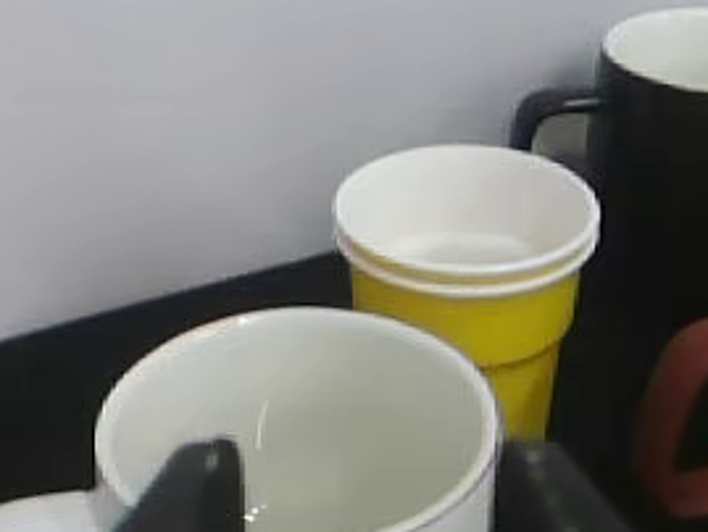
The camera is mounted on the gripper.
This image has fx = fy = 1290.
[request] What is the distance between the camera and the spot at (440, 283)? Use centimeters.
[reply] The spot at (440, 283) lies at roughly 36.1 cm from the camera.
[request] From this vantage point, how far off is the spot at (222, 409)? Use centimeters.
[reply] The camera sees the spot at (222, 409) at a depth of 30.0 cm.
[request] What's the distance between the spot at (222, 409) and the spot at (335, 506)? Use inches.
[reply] Taking depth into account, the spot at (222, 409) and the spot at (335, 506) are 1.3 in apart.
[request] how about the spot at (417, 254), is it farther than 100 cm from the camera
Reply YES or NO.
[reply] NO
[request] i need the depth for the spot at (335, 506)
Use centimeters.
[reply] The z-distance from the camera to the spot at (335, 506) is 30.1 cm.
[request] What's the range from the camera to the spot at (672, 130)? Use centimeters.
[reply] The depth of the spot at (672, 130) is 44.4 cm.
